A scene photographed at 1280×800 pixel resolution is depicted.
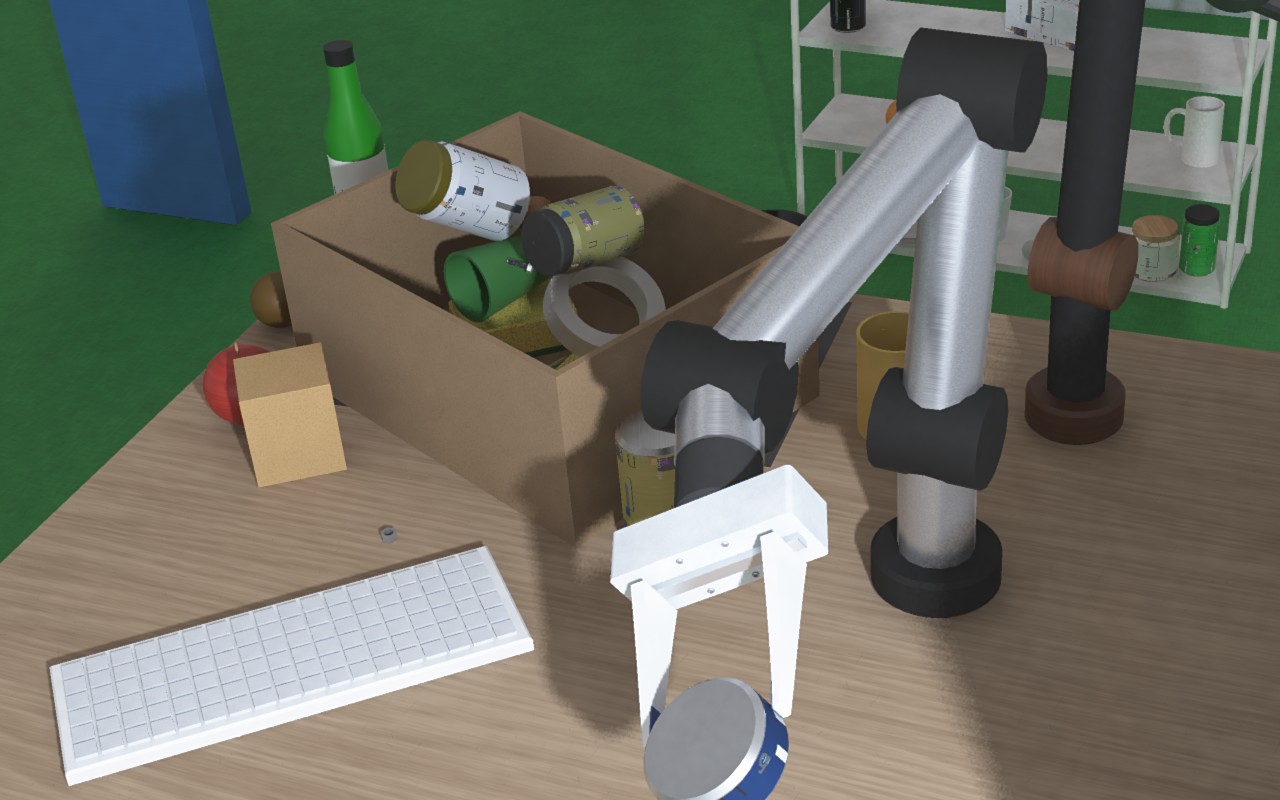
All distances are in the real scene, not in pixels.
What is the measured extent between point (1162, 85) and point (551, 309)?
188.4 centimetres

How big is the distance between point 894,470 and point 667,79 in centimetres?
311.7

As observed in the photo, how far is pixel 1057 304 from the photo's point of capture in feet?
5.278

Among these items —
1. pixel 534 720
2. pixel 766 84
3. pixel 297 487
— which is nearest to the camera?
pixel 534 720

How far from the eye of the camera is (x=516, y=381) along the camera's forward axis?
154.2 centimetres

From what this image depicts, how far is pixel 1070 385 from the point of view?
1641 mm

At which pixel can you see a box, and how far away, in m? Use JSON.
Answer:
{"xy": [289, 414], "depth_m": 1.662}

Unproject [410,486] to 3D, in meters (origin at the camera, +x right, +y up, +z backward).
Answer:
(-0.202, -0.076, -1.680)

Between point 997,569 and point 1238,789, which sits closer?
point 1238,789

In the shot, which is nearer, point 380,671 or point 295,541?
point 380,671

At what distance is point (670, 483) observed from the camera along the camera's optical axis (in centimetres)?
150.1

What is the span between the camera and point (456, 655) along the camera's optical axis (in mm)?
1465

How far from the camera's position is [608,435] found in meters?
1.564

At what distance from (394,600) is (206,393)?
0.350 meters

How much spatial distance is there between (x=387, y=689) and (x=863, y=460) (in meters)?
0.471

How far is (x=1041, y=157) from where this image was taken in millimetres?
3502

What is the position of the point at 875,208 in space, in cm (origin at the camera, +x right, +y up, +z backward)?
(16.2, 13.1, -130.7)

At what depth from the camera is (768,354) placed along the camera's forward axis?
127.9 cm
